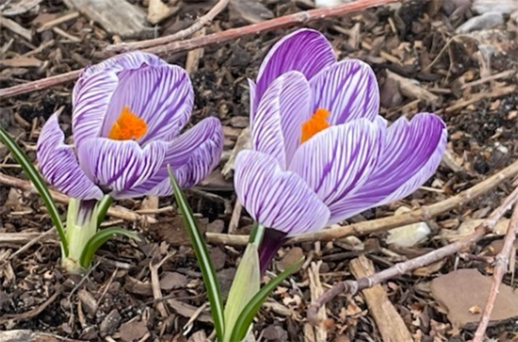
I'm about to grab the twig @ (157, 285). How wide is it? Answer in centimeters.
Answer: Just about 0.3 centimeters.
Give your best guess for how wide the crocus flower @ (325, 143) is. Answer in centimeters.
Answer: That'd be about 5.9 centimeters.
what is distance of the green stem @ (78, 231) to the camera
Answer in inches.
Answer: About 17.0 inches.
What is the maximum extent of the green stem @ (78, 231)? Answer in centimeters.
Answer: around 2.3 centimeters
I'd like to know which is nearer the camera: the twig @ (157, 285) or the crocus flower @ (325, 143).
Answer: The crocus flower sits closer.
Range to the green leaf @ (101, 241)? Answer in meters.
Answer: The depth is 0.435 meters.
